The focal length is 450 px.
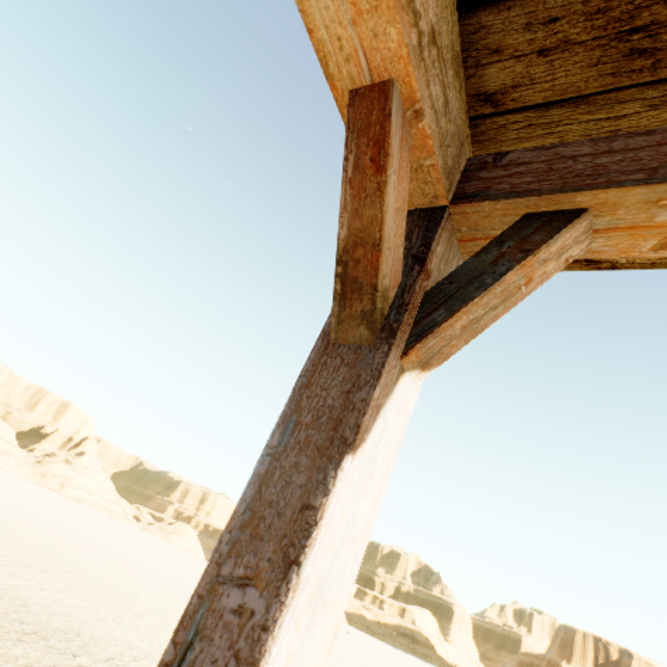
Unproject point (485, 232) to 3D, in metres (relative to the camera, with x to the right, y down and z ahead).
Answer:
(0.35, -0.22, 1.05)

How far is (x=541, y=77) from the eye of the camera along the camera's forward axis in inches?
43.8

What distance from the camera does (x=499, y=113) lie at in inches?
47.2

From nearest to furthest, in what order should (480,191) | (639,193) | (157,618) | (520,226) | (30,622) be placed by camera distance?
(639,193), (520,226), (480,191), (30,622), (157,618)

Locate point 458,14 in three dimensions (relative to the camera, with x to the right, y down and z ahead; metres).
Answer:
(0.29, -0.74, 1.12)

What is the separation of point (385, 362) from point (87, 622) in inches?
459

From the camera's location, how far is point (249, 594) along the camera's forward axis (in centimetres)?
63

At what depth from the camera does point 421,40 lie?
0.87 m

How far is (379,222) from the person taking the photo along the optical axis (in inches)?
33.9

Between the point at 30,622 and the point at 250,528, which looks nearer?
the point at 250,528

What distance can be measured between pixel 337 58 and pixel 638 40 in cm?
65

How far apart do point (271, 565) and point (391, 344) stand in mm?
425

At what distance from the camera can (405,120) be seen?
0.91m

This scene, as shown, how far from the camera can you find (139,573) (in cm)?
2172

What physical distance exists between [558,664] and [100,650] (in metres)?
87.7

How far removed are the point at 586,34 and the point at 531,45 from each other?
0.11 m

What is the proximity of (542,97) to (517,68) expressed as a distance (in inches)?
3.6

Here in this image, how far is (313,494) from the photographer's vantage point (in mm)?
693

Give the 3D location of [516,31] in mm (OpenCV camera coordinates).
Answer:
(417, -679, 1089)

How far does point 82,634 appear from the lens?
26.9ft

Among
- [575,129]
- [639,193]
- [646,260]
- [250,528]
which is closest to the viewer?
[250,528]

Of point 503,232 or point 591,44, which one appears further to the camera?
point 591,44

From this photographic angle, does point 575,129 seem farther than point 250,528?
Yes
